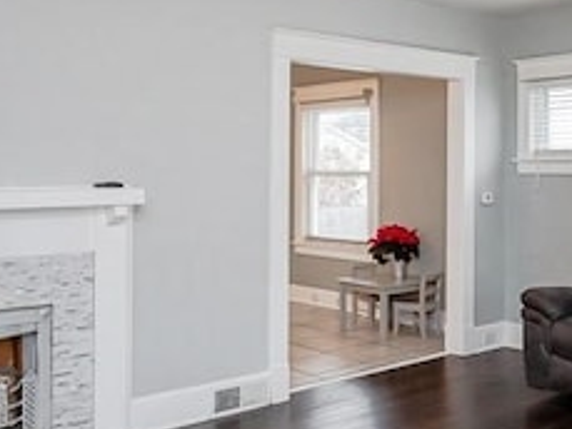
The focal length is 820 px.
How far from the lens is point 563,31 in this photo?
571 cm

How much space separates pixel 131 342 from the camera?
4.45m

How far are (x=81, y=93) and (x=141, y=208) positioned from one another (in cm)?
66

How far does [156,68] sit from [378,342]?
304 centimetres

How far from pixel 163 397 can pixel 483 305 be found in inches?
104

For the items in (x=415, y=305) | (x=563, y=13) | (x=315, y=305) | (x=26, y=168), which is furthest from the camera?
(x=315, y=305)

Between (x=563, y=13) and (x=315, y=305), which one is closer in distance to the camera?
(x=563, y=13)

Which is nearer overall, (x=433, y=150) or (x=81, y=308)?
(x=81, y=308)

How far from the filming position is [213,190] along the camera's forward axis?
477 cm

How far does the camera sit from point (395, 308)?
6.92 metres

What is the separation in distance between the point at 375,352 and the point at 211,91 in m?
2.52

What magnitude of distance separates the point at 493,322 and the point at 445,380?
3.52ft

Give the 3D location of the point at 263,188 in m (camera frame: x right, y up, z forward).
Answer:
(-0.11, 0.16, 4.94)

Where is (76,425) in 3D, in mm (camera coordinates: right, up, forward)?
(-954, -991, 4189)

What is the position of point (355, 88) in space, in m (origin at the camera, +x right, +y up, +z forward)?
(0.68, 1.20, 7.77)

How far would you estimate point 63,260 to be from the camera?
416 centimetres

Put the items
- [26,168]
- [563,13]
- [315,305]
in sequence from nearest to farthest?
[26,168] < [563,13] < [315,305]

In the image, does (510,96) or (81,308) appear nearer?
(81,308)

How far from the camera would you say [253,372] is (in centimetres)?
493

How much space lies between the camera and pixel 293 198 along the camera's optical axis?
8649mm

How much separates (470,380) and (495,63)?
2.45 metres

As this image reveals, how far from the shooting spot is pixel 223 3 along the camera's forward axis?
476cm

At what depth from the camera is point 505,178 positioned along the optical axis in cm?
622
